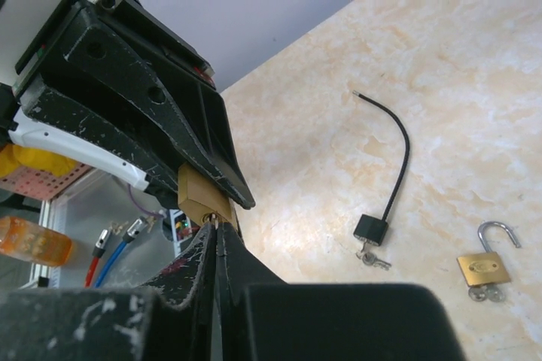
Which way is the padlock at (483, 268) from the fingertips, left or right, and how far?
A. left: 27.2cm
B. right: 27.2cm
B. right: 27.2cm
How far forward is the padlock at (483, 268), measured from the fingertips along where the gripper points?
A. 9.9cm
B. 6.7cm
B. 6.7cm
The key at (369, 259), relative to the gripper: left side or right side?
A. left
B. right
B. right
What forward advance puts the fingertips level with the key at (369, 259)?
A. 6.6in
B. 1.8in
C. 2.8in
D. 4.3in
D. 4.3in
